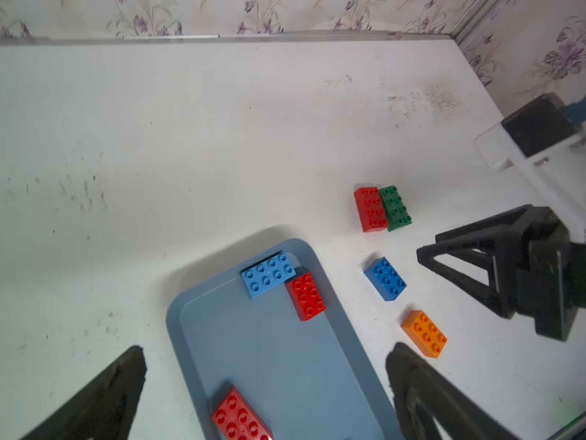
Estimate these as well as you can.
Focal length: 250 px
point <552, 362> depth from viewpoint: 42.2 cm
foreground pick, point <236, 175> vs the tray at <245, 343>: the tray at <245, 343>
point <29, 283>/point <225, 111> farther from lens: point <225, 111>
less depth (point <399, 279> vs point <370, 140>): point <399, 279>
